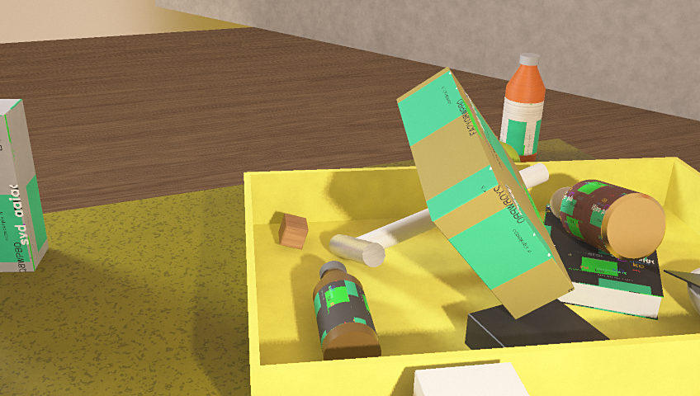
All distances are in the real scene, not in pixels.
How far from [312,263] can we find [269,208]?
0.393ft

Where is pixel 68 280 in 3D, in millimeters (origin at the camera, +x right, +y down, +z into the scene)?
(-321, 94, 824)

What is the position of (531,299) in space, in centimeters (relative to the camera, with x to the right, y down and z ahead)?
(17.3, 9.6, 68.8)

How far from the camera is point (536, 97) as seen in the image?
1124 millimetres

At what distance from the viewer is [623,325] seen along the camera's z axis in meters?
0.764

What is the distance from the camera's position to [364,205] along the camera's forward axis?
96.3 cm

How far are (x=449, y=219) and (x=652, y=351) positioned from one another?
0.686 feet

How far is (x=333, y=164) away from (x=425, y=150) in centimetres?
226.2

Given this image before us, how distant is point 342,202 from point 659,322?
1.342ft

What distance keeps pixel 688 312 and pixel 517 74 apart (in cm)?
48.0

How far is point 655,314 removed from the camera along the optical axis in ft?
2.540

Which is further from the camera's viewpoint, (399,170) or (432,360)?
(399,170)

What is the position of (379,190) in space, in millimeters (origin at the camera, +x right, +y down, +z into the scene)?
(39, -9, 957)

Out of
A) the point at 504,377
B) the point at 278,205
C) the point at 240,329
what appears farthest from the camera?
the point at 278,205

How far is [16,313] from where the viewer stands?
2.501 feet

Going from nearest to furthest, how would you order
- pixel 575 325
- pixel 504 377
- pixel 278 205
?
pixel 504 377 → pixel 575 325 → pixel 278 205

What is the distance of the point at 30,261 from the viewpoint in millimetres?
832

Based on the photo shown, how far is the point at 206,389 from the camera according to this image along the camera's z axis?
0.662 meters

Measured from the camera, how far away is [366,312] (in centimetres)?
69.5

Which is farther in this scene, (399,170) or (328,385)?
(399,170)

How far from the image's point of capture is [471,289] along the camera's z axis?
0.821m

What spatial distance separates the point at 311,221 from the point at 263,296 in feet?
0.614

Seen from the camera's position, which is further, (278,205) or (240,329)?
(278,205)
